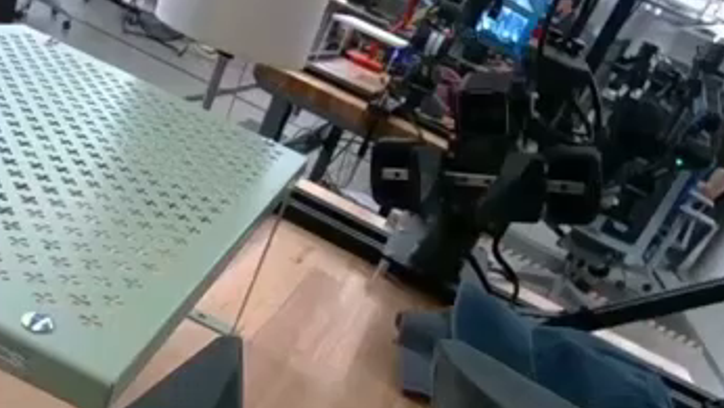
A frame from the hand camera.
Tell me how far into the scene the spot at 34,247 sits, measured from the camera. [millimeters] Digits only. 209
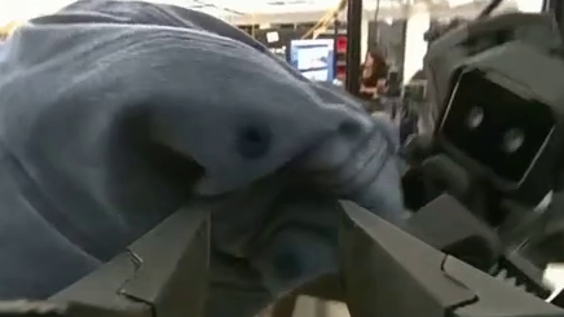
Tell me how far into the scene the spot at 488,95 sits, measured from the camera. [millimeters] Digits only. 187
